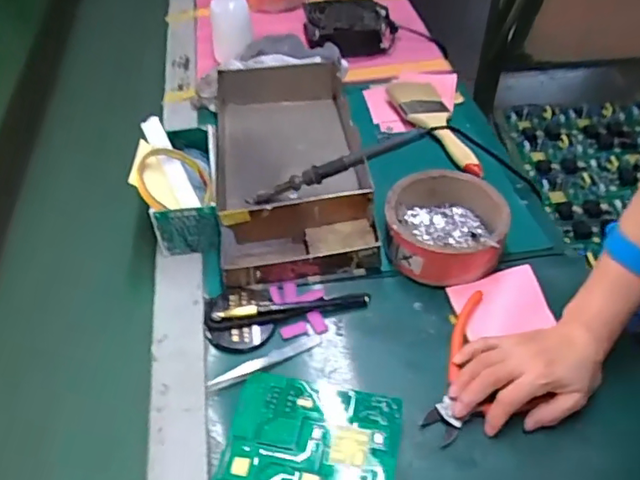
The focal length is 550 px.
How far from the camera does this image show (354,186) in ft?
2.070

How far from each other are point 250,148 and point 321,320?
26.8 centimetres

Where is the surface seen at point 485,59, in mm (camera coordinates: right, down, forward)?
(373, -408, 1245)

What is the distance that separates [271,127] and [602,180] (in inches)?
28.27

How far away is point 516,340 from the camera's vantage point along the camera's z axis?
0.481m

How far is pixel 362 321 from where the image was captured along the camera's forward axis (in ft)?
1.768

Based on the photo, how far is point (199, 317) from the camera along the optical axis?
0.546m

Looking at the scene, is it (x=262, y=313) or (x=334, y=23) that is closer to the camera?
(x=262, y=313)

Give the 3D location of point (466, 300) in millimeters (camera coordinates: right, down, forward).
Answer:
(146, 60, 552)

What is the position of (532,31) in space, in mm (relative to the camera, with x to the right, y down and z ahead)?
(429, -421, 1116)

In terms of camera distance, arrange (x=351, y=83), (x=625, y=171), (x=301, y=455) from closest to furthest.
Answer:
(x=301, y=455) → (x=351, y=83) → (x=625, y=171)

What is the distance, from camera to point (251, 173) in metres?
0.666

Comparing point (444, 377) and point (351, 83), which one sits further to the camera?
point (351, 83)

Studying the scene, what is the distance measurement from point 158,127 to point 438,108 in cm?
38.3

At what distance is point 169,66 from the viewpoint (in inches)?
34.31

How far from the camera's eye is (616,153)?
1.144 m

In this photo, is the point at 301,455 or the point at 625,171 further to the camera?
the point at 625,171

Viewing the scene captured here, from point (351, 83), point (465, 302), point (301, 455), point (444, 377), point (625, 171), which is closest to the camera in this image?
point (301, 455)

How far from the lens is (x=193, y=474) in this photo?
1.440 feet

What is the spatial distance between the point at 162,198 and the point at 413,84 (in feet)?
1.377

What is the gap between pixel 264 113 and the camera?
76.1 cm

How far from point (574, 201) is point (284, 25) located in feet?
2.096

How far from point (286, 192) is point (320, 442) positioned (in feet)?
0.956
